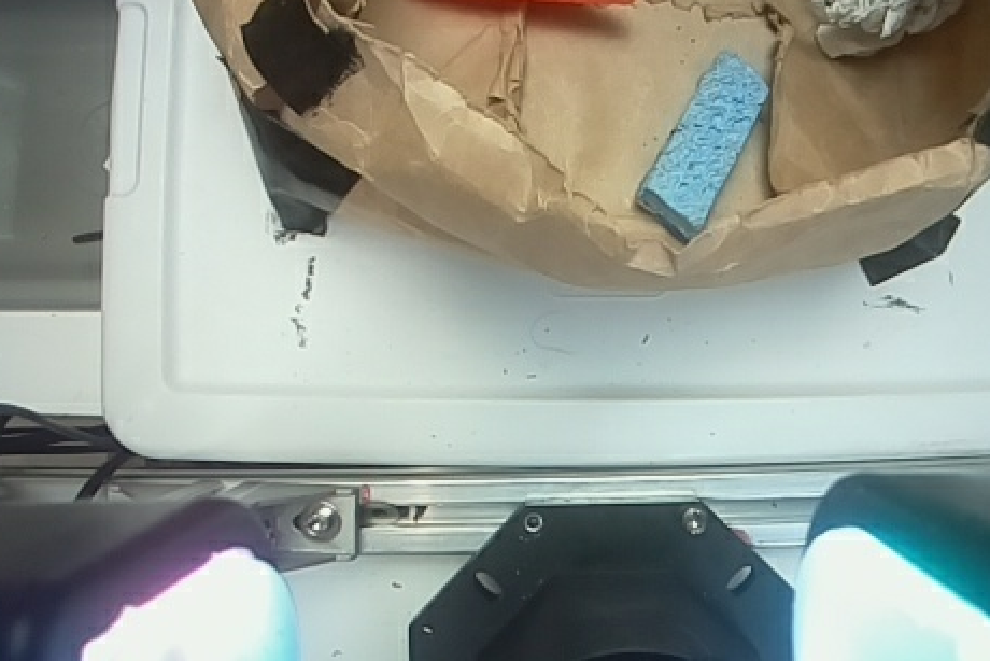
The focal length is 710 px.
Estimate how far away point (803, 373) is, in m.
0.278
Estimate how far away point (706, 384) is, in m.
0.278
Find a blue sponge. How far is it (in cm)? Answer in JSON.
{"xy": [709, 145], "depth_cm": 26.4}
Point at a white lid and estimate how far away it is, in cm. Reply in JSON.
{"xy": [597, 369], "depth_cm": 27.8}
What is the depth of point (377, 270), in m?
0.283
